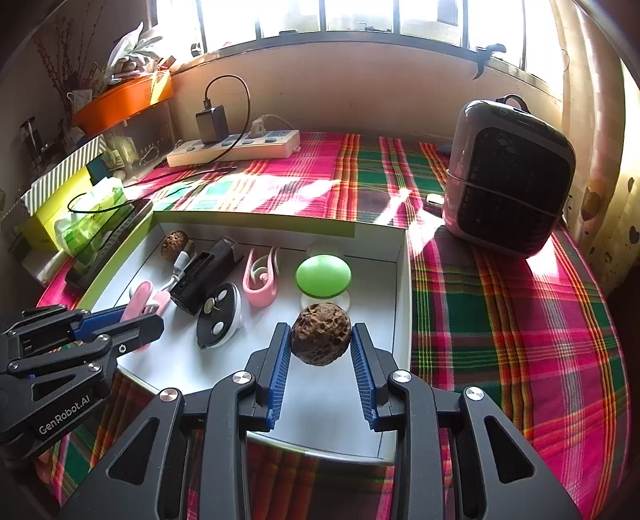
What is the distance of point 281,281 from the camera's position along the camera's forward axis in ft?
0.603

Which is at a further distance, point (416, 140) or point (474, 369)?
point (416, 140)

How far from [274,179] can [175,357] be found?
0.232 metres

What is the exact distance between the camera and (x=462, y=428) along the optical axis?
0.055m

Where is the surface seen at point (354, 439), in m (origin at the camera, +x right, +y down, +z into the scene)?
(0.020, 0.092, 0.108)

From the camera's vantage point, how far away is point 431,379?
0.420 feet

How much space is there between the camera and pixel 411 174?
30.3cm

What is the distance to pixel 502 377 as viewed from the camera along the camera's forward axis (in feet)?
0.391

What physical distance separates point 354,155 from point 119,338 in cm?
36.7

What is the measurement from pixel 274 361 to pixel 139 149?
583 mm

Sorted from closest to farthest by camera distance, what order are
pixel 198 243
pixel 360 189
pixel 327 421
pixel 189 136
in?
pixel 327 421, pixel 198 243, pixel 360 189, pixel 189 136

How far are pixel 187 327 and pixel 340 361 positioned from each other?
0.111m

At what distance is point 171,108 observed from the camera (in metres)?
0.445

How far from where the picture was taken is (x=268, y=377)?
77 millimetres

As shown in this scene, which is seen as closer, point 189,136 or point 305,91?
point 305,91

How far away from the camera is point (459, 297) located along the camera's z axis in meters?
0.167

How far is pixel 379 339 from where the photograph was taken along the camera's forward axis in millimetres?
148

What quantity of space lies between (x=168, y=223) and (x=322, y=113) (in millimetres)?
382

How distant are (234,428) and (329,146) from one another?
0.410 m

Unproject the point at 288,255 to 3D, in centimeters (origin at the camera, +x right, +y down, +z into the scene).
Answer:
(-2.4, -1.1, 20.0)

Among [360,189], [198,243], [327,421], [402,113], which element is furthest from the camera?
[402,113]

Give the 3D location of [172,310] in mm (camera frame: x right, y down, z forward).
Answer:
(-115, 33, 169)
